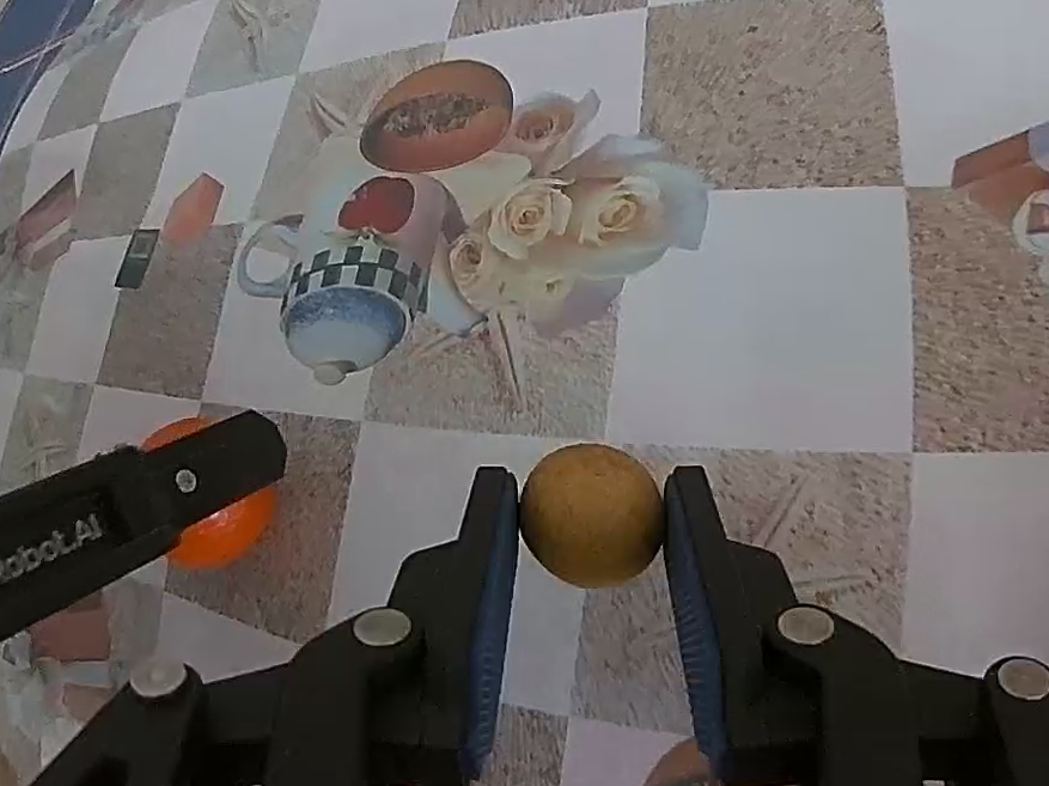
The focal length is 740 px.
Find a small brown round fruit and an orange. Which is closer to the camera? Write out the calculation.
Small brown round fruit: pixel (587, 506), depth ≈ 11.2 cm
Orange: pixel (223, 534), depth ≈ 15.8 cm
Compare the depths: 11.2 < 15.8
Closer: small brown round fruit
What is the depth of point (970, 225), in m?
0.15
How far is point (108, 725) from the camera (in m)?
0.06
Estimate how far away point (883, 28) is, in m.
0.17
